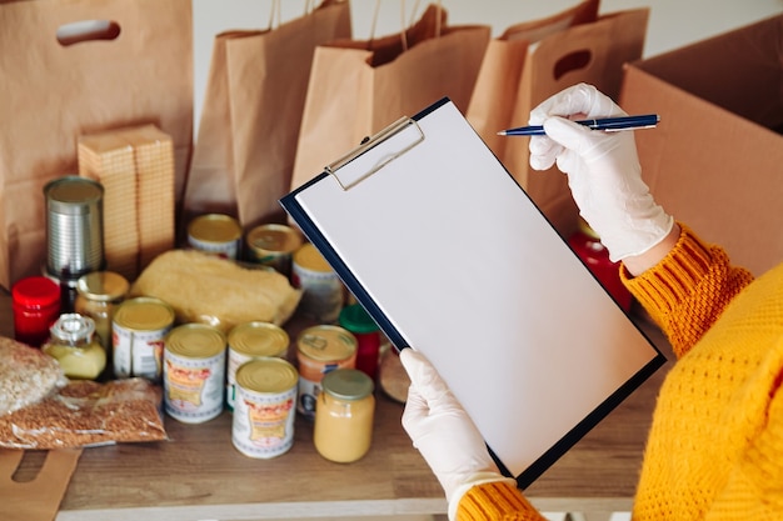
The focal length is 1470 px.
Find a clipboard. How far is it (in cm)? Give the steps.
Pixel: (475, 285)
Endpoints: (355, 150), (596, 424)
Apparent size = √((596 − 355)² + (424 − 150)²) = 365 px
True size ≈ 30.2 cm
Depth = focal length × true size / apparent size = 1470 × 30.2 / 365 = 121.6 cm
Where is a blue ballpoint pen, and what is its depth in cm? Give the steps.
Pixel: (593, 125)
Endpoints: (498, 133), (659, 120)
Apparent size = √((659 − 498)² + (133 − 120)²) = 162 px
True size ≈ 13.3 cm
Depth = focal length × true size / apparent size = 1470 × 13.3 / 162 = 120.7 cm
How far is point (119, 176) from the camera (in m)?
1.498
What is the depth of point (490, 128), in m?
1.567
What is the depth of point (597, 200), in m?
1.258
